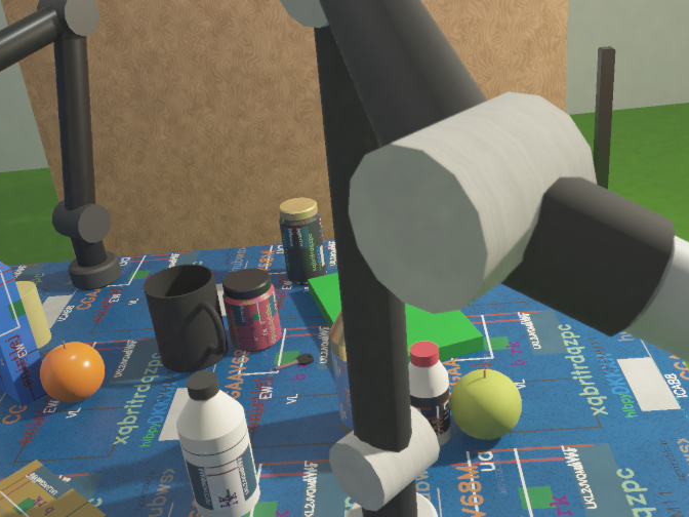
(1) What is the depth value of the jar at [251, 310]?
A. 101.0 centimeters
B. 411.2 centimeters
C. 203.8 centimeters
D. 50.1 centimeters
Solution: A.
(2) Check which of the bottle at [216, 449] and the spot at pixel [94, 43] is farther from the camera.
A. the bottle at [216, 449]
B. the spot at pixel [94, 43]
Solution: B.
(3) So how far away from us is the spot at pixel [316, 183] in this picture?
A. 159.4 centimeters
B. 273.6 centimeters
Solution: A.
(4) camera to the spot at pixel [32, 317] distance pls
A. 55.9 centimeters
B. 109.2 centimeters
Solution: B.
(5) Along the viewing direction, how far away is the spot at pixel [36, 272]?
A. 26.2 centimeters
B. 77.7 centimeters
C. 45.1 centimeters
D. 133.9 centimeters
Solution: D.
(6) From where the camera sits, does the spot at pixel [582, 390] lie nearer than the spot at pixel [427, 138]?
A. Yes
B. No
Solution: B.
(7) Judging from the image, how far is the jar at [251, 310] from the bottle at [216, 449]?
A. 2.8 centimeters
B. 13.5 centimeters
C. 6.2 centimeters
D. 29.7 centimeters
Solution: D.
